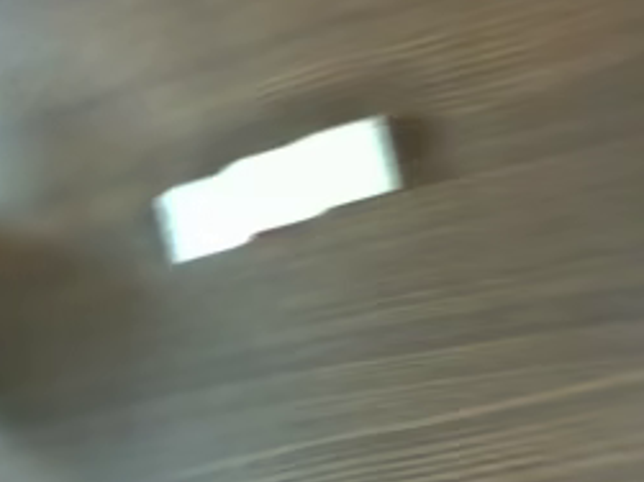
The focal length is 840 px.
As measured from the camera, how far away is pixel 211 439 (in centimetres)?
37.3

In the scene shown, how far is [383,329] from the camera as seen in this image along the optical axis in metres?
0.35

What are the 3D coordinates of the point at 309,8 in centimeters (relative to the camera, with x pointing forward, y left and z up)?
(34.7, 0.6, 9.7)

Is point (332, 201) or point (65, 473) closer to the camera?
point (332, 201)

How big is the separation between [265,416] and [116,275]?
9.2cm

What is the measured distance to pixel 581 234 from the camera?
0.34 metres

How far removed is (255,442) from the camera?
1.213 feet

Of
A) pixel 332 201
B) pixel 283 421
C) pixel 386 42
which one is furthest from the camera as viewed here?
pixel 283 421

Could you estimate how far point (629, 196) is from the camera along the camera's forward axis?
0.33 metres

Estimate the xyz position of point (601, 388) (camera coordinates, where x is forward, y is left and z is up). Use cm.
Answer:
(34.2, -11.3, -6.0)

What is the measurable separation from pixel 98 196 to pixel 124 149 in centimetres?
2.4

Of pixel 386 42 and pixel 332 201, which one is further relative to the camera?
pixel 386 42

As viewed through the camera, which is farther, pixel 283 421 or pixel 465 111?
pixel 283 421

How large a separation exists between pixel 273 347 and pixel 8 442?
0.461ft

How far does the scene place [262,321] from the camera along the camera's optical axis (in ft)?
1.19

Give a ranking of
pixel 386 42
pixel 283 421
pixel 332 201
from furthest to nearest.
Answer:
pixel 283 421 > pixel 386 42 > pixel 332 201

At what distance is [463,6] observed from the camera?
33.7 centimetres

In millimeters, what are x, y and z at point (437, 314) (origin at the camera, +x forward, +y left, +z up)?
(350, -48, -31)

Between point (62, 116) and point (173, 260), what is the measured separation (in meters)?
0.08

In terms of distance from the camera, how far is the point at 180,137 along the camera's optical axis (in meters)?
0.36

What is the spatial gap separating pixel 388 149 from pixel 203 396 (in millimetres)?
141

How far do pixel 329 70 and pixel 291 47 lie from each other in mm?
19

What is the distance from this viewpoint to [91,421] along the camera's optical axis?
1.255 ft
